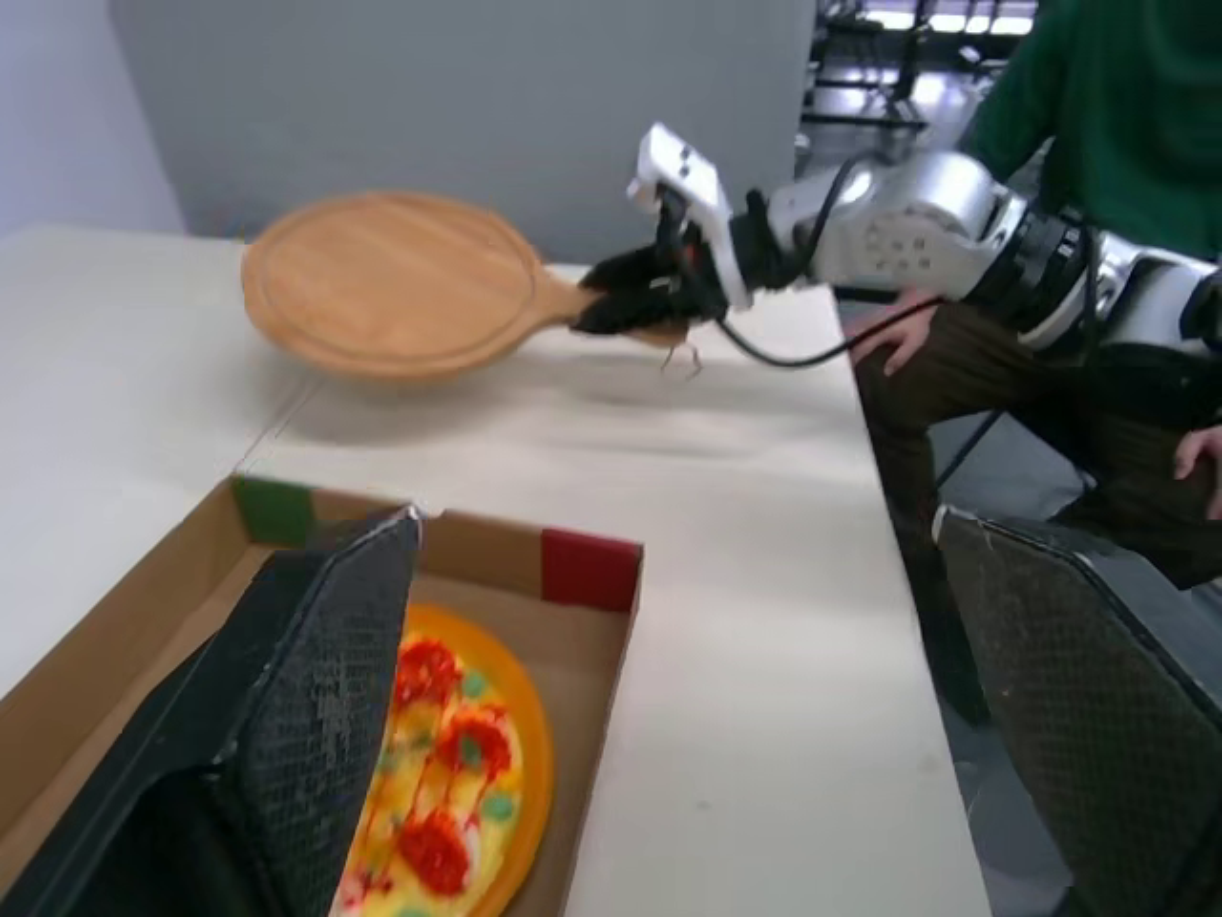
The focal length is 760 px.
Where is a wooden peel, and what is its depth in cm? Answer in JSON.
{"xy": [388, 285], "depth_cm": 50.0}
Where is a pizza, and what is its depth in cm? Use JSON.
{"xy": [461, 791], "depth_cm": 27.8}
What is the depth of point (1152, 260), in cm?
36.1
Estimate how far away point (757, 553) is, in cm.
41.1
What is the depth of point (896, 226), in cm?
37.6
